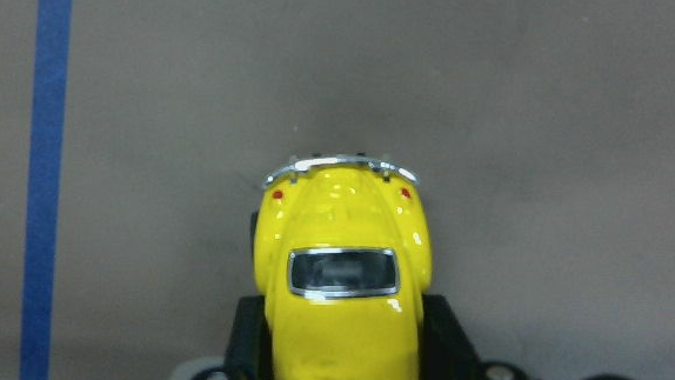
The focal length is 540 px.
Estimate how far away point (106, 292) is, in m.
0.205
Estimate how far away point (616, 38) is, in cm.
18.5
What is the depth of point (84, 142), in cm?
19.6
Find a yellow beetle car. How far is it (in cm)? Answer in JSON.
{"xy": [340, 294], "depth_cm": 13.0}
